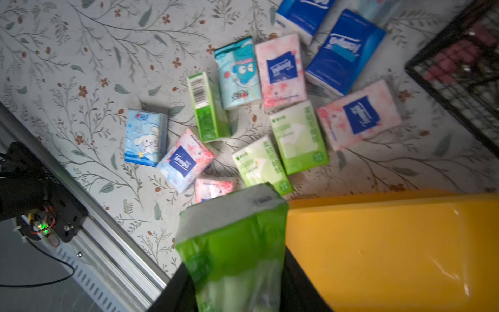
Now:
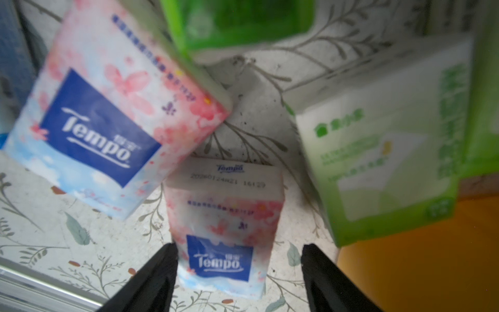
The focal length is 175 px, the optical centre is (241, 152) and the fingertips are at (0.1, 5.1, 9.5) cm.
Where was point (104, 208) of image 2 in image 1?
[176, 186]
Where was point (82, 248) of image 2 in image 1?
[155, 222]
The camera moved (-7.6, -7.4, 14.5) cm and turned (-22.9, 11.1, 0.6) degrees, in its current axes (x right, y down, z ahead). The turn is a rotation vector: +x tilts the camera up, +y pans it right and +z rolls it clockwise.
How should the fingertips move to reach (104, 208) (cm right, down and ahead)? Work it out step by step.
Match in image 1: (176, 186)
Lens distortion: small
Without the rotation = (176, 186) rotated by (22.9, -11.1, -0.6) degrees = (133, 116)
Disparity in y = 116 - 208 = -92 px
Pixels from centre = 116 - 152 = -36 px
Depth = (focal length · move down - pixels from centre · move ahead) / disparity = (175 · (-7.4) - (-36) · 14.5) / (-92) = (-1295 - (-522)) / (-92) = -773 / (-92) = 8.4 cm
Right of the camera ≈ -6.7 cm
Down from the camera ≈ 2.5 cm
Offset = (right, down, depth) - fingertips = (-6.7, 2.5, 8.4) - (0.1, 5.1, 9.5) = (-6.8, -2.6, -1.1) cm
Between the fingers? no
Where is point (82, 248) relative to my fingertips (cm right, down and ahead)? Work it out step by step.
Match in image 1: (155, 222)
Lens distortion: small
Without the rotation = (155, 222) rotated by (22.9, -11.1, -0.6) degrees = (117, 153)
Disparity in y = 153 - 248 = -95 px
Pixels from centre = 153 - 152 = 1 px
Depth = (focal length · move down - pixels from centre · move ahead) / disparity = (175 · (-7.4) - 1 · 14.5) / (-95) = (-1295 - 14.5) / (-95) = -1309.5 / (-95) = 13.8 cm
Right of the camera ≈ -12.6 cm
Down from the camera ≈ 7.1 cm
Offset = (right, down, depth) - fingertips = (-12.6, 7.1, 13.8) - (0.1, 5.1, 9.5) = (-12.7, 2.0, 4.3) cm
Between the fingers? no
